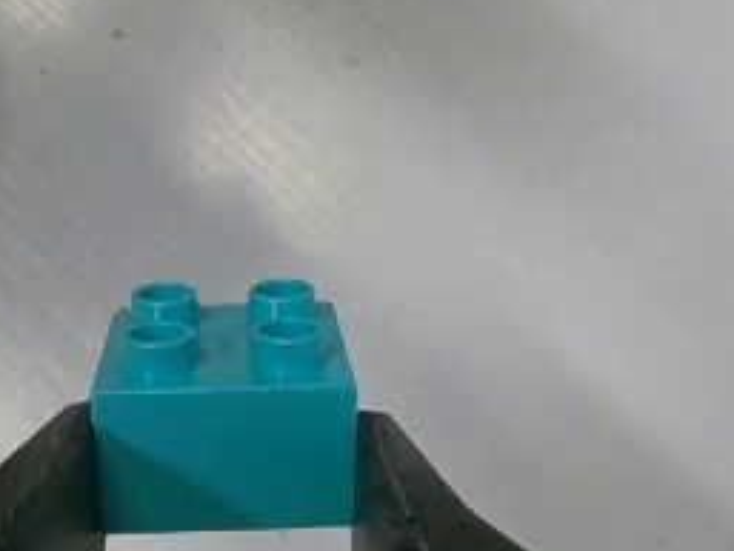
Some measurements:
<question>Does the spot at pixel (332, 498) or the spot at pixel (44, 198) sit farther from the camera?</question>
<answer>spot at pixel (44, 198)</answer>
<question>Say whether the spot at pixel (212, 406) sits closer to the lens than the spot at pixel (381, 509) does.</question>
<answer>no</answer>
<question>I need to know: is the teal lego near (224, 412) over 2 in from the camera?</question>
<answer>yes</answer>
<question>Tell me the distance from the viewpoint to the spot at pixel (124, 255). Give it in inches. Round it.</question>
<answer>12</answer>
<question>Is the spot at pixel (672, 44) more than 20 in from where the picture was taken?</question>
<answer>no</answer>
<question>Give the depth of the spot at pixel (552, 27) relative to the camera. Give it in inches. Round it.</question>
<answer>12</answer>
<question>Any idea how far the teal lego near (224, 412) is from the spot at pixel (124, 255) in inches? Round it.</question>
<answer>7</answer>
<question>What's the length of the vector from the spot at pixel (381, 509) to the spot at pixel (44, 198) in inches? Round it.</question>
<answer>8</answer>
